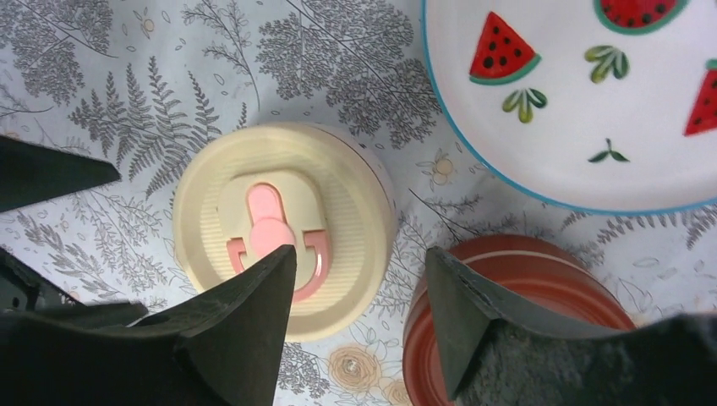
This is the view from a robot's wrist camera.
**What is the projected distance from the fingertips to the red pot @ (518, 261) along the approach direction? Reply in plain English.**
In the gripper's forward direction, the gap from the tips to the red pot @ (518, 261) measures 0.4 inches.

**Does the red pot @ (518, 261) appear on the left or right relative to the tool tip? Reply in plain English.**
From the hand's current position, the red pot @ (518, 261) is to the right.

